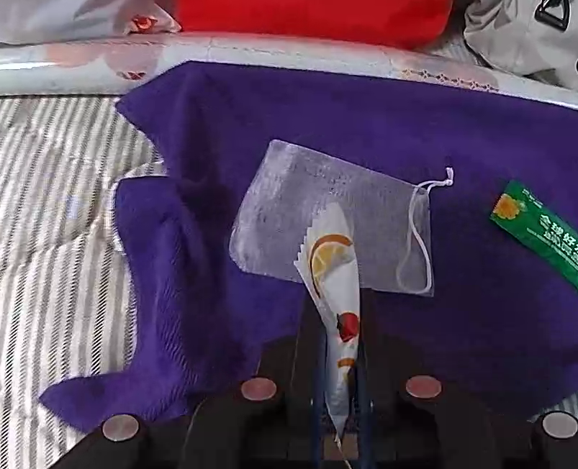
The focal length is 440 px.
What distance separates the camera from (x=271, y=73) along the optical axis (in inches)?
10.22

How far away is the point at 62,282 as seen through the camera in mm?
212

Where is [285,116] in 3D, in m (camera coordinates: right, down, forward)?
(-0.003, -0.072, 0.266)

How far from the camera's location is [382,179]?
0.264 metres

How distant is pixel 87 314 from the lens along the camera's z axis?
0.677ft

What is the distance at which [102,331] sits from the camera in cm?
20.3

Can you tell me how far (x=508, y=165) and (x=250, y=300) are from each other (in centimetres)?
21.6

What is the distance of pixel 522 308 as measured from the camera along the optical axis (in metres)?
0.237

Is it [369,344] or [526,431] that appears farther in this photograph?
[369,344]

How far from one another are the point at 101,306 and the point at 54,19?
7.38 inches

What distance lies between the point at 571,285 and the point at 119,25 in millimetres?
363

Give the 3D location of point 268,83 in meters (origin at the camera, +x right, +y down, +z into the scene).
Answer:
(-0.014, -0.092, 0.260)

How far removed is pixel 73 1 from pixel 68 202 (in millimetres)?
134

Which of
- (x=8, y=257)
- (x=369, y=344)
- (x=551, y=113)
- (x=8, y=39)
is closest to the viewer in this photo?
(x=369, y=344)

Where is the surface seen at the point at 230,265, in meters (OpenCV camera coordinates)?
(-0.029, 0.016, 0.218)

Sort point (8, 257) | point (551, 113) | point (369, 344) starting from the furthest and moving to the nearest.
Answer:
point (551, 113), point (8, 257), point (369, 344)

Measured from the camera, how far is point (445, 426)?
0.067 metres

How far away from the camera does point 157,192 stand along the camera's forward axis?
0.643 feet

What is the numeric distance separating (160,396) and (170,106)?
0.154 m

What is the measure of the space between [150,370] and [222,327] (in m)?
0.046

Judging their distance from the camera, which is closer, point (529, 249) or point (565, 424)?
point (565, 424)

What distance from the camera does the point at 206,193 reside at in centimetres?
22.4

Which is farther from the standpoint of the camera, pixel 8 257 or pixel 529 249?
pixel 529 249
